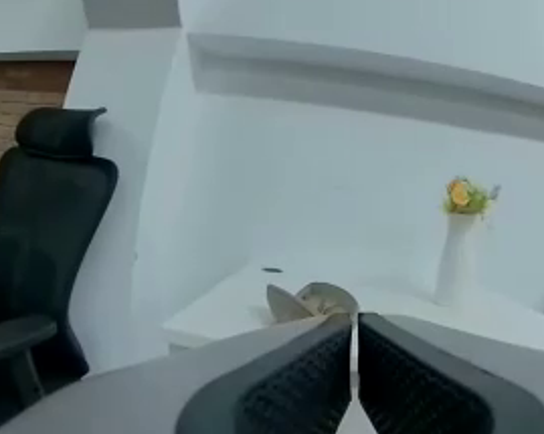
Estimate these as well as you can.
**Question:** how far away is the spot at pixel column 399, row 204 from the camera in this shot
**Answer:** Estimated at 1001 millimeters.

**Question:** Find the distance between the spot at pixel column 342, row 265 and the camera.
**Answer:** Around 1036 millimeters.

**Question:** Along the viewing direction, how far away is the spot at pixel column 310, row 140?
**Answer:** Somewhere near 1044 millimeters.

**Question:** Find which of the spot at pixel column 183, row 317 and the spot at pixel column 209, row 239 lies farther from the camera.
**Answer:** The spot at pixel column 209, row 239 is deeper.

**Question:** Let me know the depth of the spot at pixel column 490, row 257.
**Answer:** 951 millimeters.

